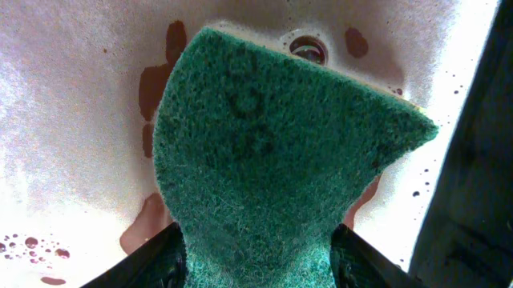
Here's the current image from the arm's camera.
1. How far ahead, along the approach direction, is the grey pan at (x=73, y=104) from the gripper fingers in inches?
0.4 inches
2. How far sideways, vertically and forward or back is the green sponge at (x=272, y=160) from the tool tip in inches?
right by 0.2 inches, up by 1.5 inches, back by 0.3 inches
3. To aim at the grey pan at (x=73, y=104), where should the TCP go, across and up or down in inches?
left by 2.3 inches, up by 1.8 inches
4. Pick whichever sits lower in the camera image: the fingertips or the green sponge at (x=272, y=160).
the fingertips
